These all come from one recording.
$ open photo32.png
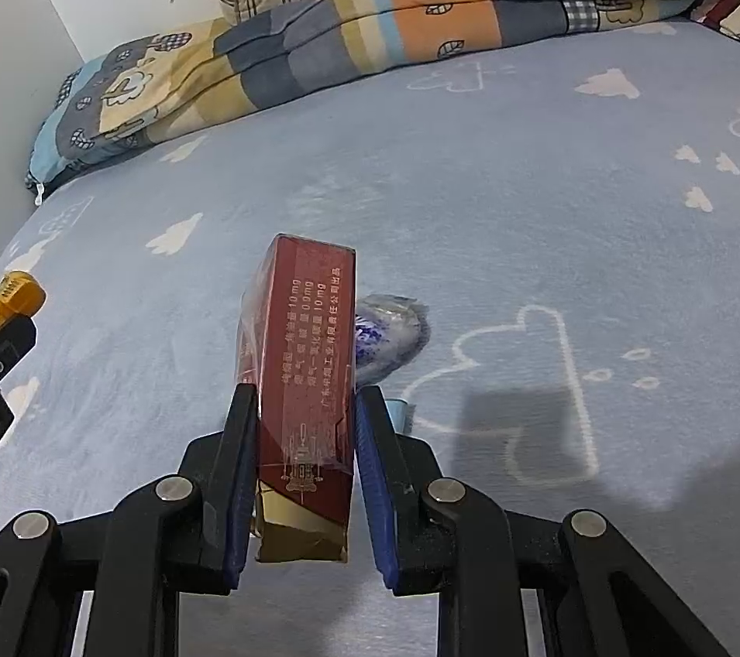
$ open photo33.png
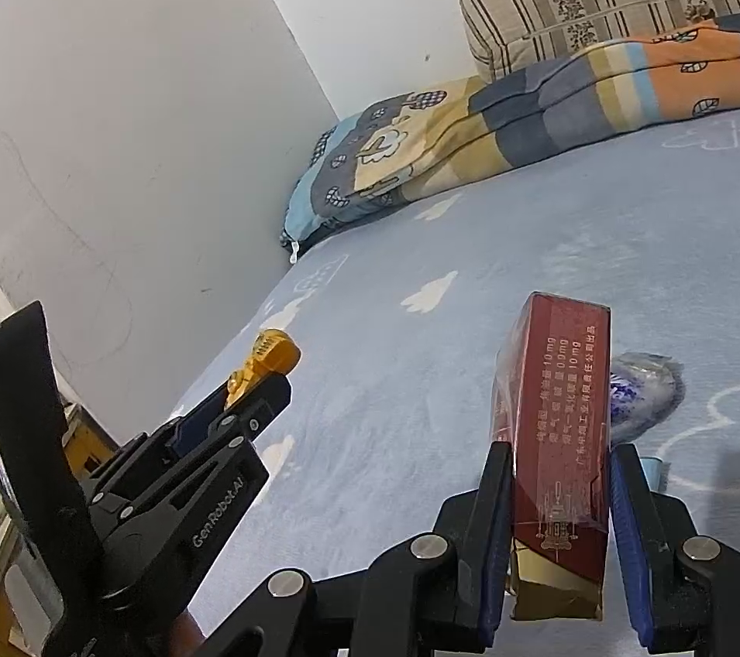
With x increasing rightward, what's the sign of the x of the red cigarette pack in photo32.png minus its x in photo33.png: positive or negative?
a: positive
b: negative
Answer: b
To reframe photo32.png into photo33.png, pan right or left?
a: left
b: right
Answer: a
